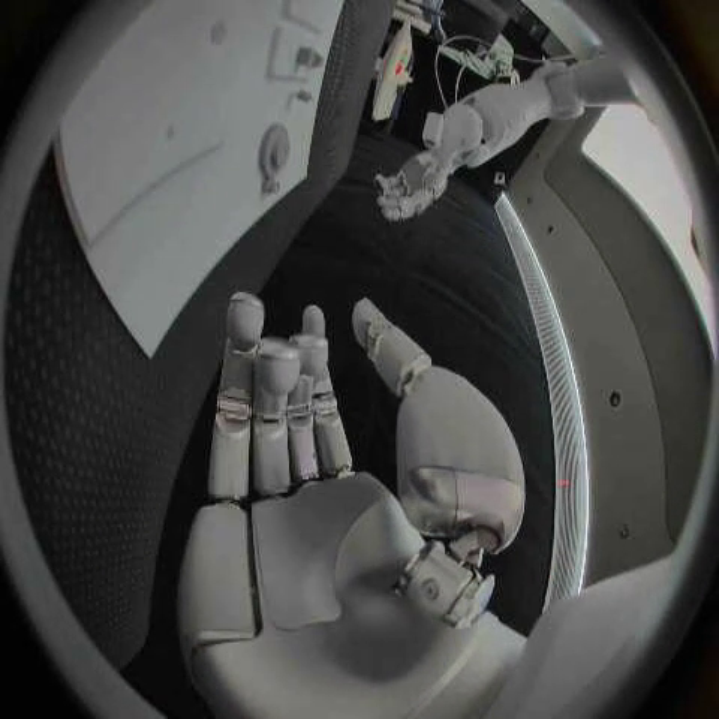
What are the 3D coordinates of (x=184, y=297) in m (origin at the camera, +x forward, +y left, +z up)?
(0.167, 0.184, 0.053)

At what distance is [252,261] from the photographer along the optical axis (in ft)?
0.953

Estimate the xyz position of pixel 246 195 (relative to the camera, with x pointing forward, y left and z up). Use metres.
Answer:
(0.198, 0.136, 0.164)

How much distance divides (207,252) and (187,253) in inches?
1.24

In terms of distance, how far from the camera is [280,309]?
1.237 ft

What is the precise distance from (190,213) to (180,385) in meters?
0.172

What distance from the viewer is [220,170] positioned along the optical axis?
5.39 inches

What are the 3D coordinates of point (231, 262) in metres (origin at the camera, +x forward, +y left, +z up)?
(0.233, 0.169, 0.105)

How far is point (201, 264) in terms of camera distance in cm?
17.3

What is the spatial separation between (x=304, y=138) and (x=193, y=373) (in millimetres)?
359

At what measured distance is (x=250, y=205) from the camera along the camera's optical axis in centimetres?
21.8

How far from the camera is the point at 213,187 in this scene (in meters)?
0.139

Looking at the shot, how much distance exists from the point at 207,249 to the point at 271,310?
0.198 metres

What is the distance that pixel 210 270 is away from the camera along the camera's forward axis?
0.636ft

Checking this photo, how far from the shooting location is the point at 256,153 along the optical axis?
0.178 meters

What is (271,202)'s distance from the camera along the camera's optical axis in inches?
10.60
